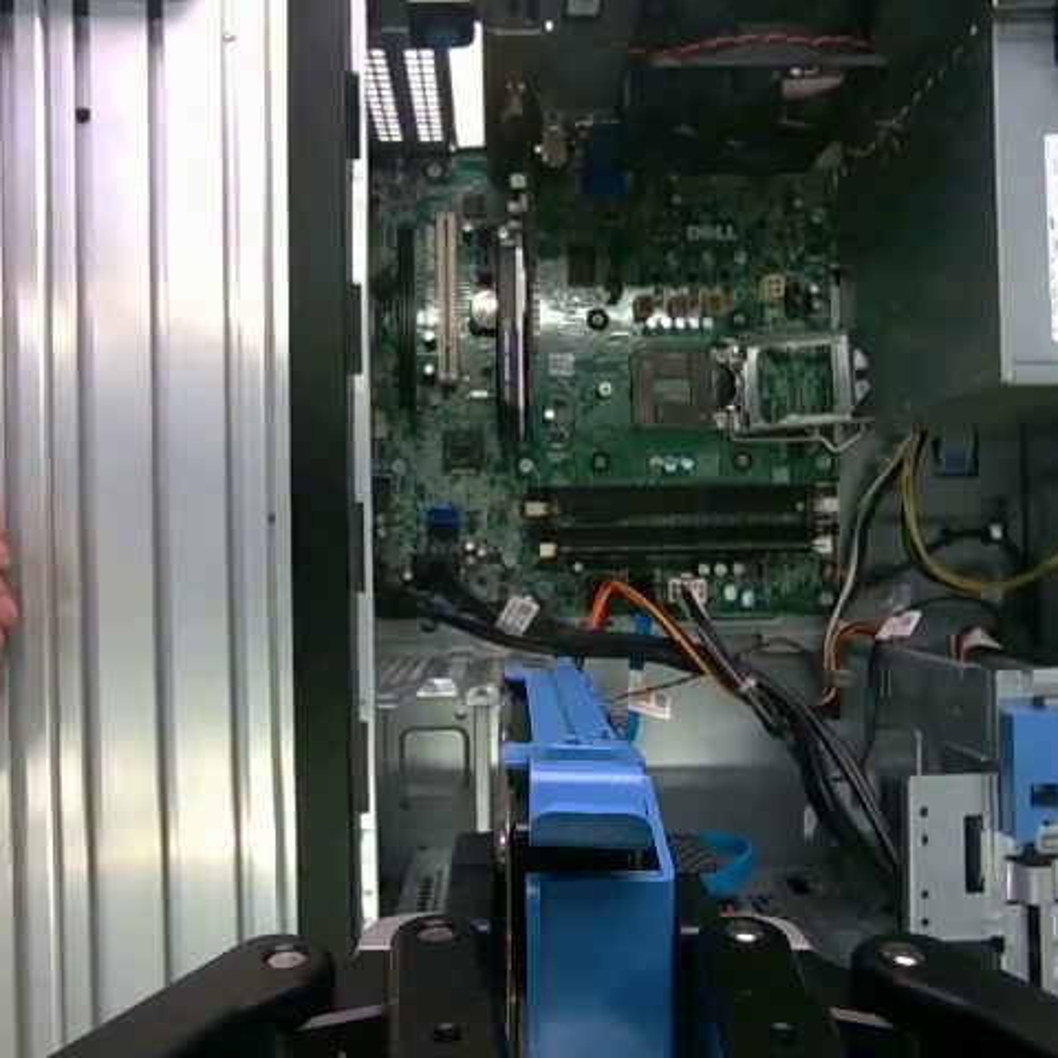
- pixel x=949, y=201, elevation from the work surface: 5 inches
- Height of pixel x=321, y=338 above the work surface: 7 inches
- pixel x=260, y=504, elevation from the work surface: 0 inches
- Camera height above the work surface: 19 inches
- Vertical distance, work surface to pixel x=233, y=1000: 15 inches
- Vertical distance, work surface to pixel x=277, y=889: 0 inches
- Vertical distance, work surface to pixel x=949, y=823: 6 inches
